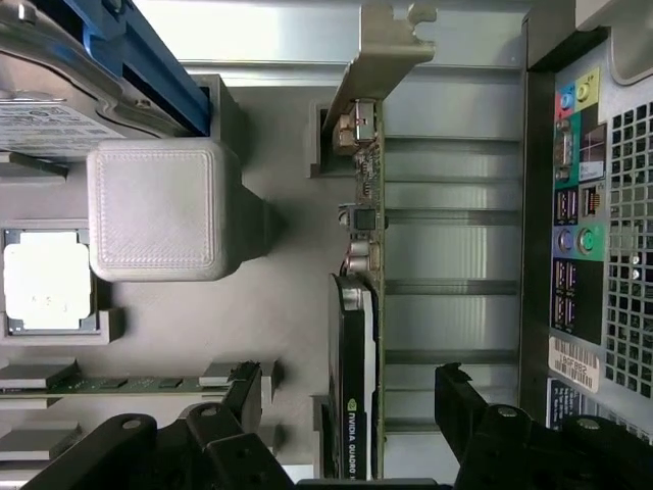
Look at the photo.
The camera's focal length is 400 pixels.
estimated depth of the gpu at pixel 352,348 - 14.5 cm
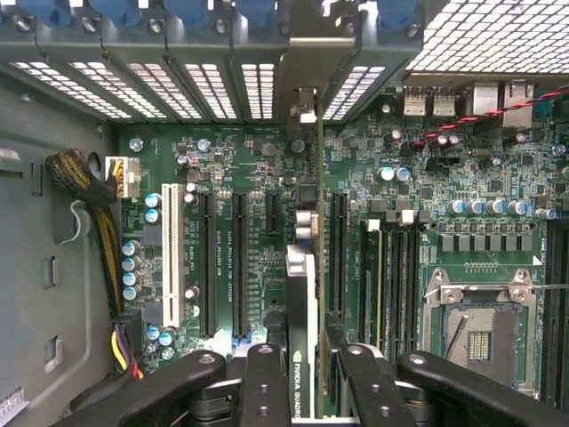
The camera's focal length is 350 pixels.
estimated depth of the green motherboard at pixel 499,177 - 22.8 cm
